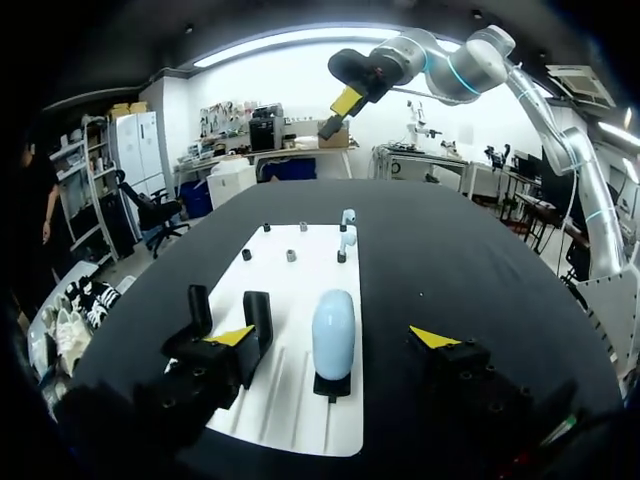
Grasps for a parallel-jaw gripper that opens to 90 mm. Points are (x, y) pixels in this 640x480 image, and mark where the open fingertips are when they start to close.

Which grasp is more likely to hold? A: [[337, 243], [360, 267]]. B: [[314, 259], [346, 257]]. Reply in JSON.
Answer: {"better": "A", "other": "finger_hits_object"}

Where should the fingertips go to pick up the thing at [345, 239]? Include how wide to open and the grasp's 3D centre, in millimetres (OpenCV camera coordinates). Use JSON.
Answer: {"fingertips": [[328, 258], [364, 251]], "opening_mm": 46, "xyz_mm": [14, 3, 249]}

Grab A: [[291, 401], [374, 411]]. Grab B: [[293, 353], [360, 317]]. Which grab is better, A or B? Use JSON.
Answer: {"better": "B", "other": "misses"}

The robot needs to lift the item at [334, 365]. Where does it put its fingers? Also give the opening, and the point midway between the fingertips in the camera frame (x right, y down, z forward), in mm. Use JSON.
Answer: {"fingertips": [[296, 348], [371, 349]], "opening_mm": 46, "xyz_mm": [0, 60, 119]}

